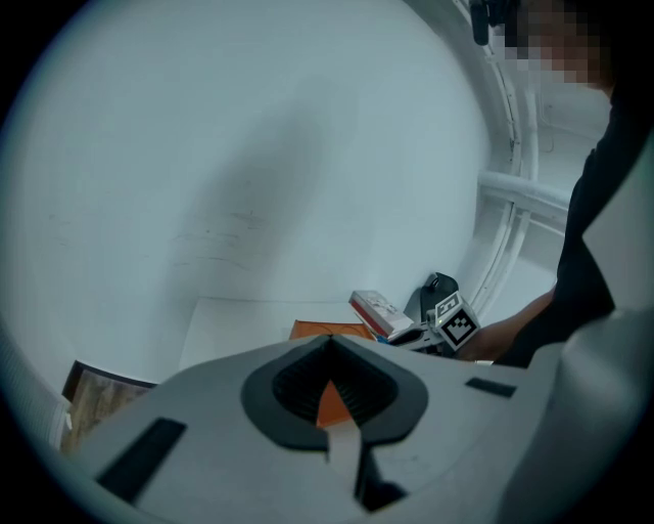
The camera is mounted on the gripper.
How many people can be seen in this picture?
There is one person in view.
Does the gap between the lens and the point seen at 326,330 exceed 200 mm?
Yep.
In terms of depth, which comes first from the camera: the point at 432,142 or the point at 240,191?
Going with the point at 240,191.
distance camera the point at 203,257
The point at 203,257 sits about 396 mm away.
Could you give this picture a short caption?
A fisheye view from a gripper shows a person in dark clothing working beside a plain white wall.
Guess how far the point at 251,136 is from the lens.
Close to 325 mm.
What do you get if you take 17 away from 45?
It's 28.
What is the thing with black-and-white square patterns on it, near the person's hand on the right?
It is a white block-like piece with printed black-and-white markers, apparently part of a device at the person's hand.
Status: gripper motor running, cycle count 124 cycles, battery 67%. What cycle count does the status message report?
The status message reports a count of 124 cycles.
